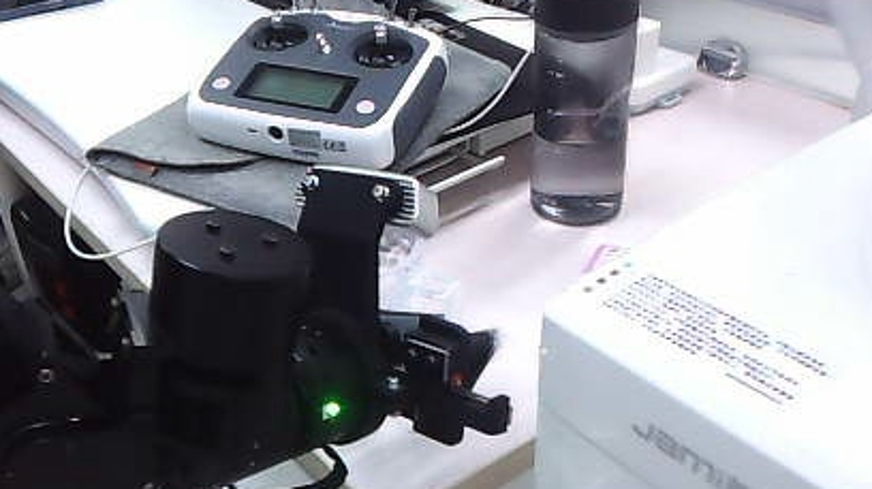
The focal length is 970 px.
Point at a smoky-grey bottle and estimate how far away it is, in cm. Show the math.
Position in the image: (580, 84)
Endpoints: (534, 73), (630, 80)
Size in pixels = sqrt((630 - 534)^2 + (80 - 73)^2) = 96 px
Real size ≈ 6.7 cm
Distance from the camera = focal length * real size / size in pixels = 970 * 6.7 / 96 = 67.7 cm
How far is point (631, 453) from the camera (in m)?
0.313
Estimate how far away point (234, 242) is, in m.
0.382
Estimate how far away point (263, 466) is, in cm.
41.7
